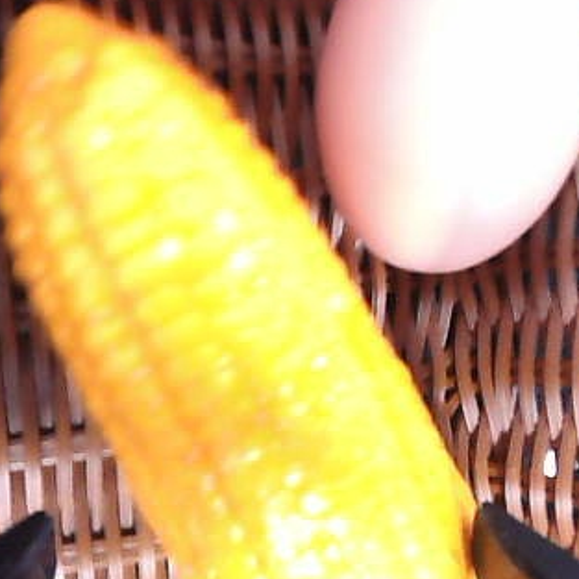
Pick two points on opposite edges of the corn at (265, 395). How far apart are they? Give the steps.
Physical size: about 4.1 cm
Edges: (123, 472), (379, 335)
Apparent size = sqrt((379 - 123)^2 + (472 - 335)^2) = 290 px
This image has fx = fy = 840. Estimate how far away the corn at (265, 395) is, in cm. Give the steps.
Depth = focal length * physical size / apparent size = 840 * 4.1 / 290 = 11.9 cm
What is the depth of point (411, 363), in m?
0.17
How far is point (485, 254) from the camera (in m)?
0.14
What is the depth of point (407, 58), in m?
0.13
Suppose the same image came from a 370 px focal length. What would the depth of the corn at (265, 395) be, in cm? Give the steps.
Depth = focal length * physical size / apparent size = 370 * 4.1 / 290 = 5.2 cm
